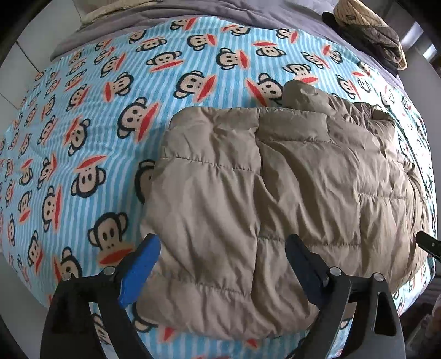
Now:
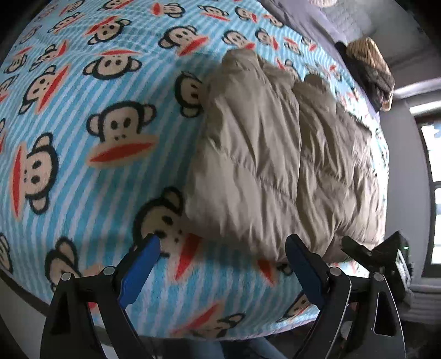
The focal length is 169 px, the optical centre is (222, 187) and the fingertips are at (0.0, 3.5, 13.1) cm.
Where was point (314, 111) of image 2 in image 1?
[284, 156]
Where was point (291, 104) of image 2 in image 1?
[243, 168]
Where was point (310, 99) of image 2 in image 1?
[283, 134]
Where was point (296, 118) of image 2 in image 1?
[247, 189]
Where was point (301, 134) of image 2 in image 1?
[256, 210]
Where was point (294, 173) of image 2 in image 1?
[244, 267]
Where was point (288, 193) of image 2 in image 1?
[238, 288]
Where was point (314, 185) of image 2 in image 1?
[282, 268]
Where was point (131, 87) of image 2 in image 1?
[105, 201]
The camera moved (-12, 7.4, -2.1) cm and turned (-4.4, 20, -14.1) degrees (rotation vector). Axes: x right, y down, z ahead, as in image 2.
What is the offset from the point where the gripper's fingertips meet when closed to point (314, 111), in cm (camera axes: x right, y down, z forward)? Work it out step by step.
Match in image 1: (284, 156)
Lens distortion: too large to triangulate
Estimated depth ~ 20.0 cm
Right of the camera ~ 13.3 cm
Down from the camera ~ -10.9 cm
From the fingertips = (right, down, depth) - fingertips = (13.3, -10.9, 20.0) - (0.0, 3.5, 13.1) = (13.3, -14.4, 6.9) cm
Between the fingers? no
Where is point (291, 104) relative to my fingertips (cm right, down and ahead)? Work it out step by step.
Match in image 1: (243, 168)
Lens distortion: too large to triangulate
Estimated depth ~ 18.5 cm
Right of the camera ~ 8.9 cm
Down from the camera ~ -10.6 cm
From the fingertips = (right, down, depth) - fingertips = (8.9, -10.6, 18.5) - (0.0, 3.5, 13.1) = (8.9, -14.1, 5.4) cm
Between the fingers? no
